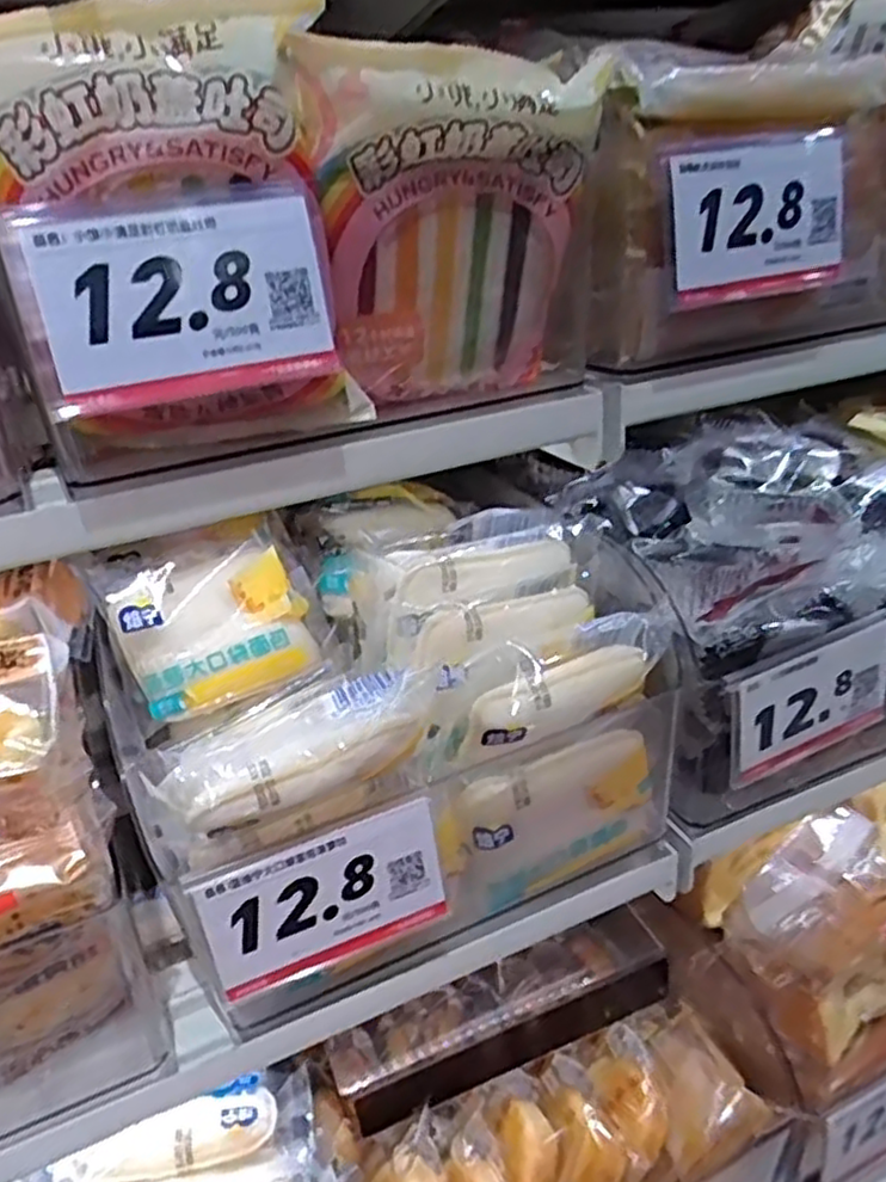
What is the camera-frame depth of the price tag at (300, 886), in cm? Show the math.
Opposite edges: (207, 947), (438, 856)
Actual size across the line of sight ≈ 9.9 cm
Apparent size = sqrt((438 - 207)^2 + (947 - 856)^2) = 248 px
Focal length ≈ 820 px
Depth = focal length * actual size / apparent size = 820 * 9.9 / 248 = 32.7 cm
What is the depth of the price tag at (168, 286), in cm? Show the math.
Opposite edges: (39, 317), (328, 281)
Actual size across the line of sight ≈ 10.1 cm
Apparent size = sqrt((328 - 39)^2 + (317 - 281)^2) = 291 px
Depth = focal length * actual size / apparent size = 820 * 10.1 / 291 = 28.5 cm
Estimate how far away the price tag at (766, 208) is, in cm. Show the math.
Opposite edges: (757, 139), (757, 298)
Actual size across the line of sight ≈ 7.0 cm
Apparent size = 298 - 139 = 159 px
Depth = focal length * actual size / apparent size = 820 * 7.0 / 159 = 36.1 cm
